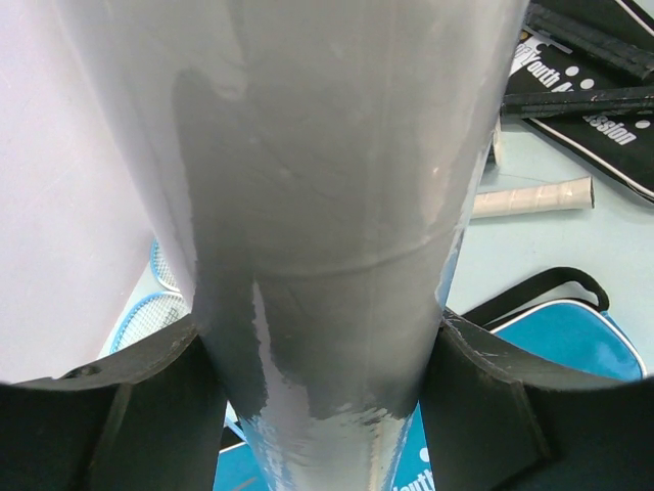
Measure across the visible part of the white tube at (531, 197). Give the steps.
Physical size: about 2.4 cm
Edges: (531, 187), (533, 212)
Size in pixels = sqrt((533 - 531)^2 + (212 - 187)^2) = 25 px
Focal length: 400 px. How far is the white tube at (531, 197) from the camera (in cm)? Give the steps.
Distance from the camera = focal length * physical size / size in pixels = 400 * 2.4 / 25 = 38.4 cm
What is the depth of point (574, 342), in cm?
33.6
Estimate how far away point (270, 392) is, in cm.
9.6
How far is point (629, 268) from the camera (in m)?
0.350
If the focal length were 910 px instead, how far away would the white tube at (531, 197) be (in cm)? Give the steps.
Distance from the camera = focal length * physical size / size in pixels = 910 * 2.4 / 25 = 87.4 cm
